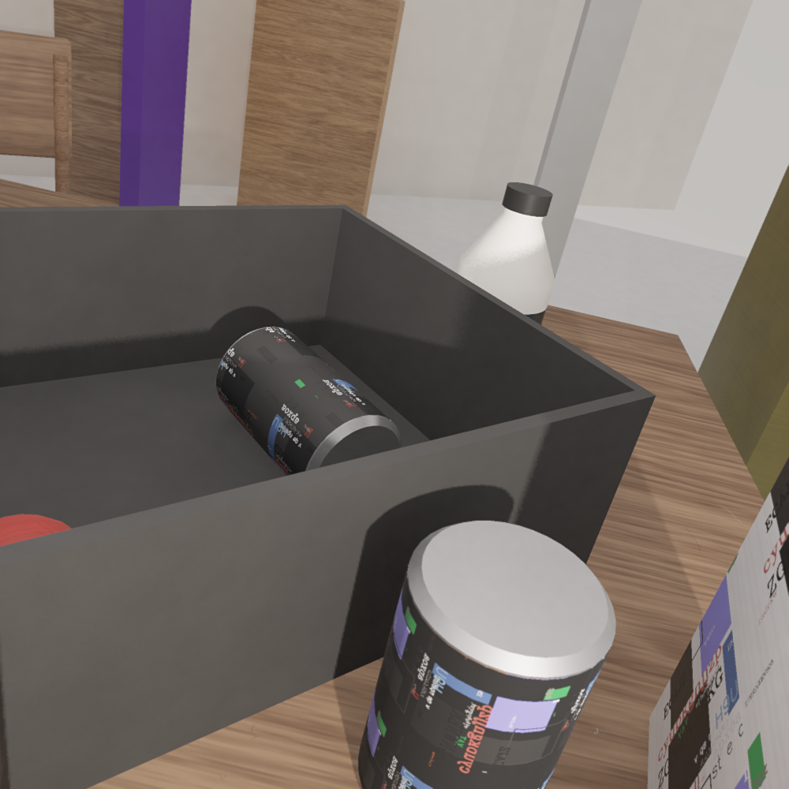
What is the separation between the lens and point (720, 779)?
0.26 metres

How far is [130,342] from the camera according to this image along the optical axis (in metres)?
0.54

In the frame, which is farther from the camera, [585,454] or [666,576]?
[666,576]

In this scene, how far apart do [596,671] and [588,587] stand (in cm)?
3.0

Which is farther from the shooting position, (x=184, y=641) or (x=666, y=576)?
(x=666, y=576)

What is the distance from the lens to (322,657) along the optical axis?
337 millimetres

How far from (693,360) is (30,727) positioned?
3.06 meters

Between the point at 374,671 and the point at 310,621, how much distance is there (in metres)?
0.06

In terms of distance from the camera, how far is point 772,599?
0.864 feet

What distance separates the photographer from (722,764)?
259 mm

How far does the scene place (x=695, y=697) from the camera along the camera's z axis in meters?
0.31

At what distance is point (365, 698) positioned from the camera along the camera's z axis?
34.6cm

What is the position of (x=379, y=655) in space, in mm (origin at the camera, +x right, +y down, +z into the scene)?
(-7, 124, 365)

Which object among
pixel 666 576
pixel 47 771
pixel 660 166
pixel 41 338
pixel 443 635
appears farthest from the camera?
pixel 660 166

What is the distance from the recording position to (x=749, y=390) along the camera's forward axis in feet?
4.20

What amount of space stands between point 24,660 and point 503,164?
182.05 inches

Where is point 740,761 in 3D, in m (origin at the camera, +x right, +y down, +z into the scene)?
(0.110, 0.117, 0.245)
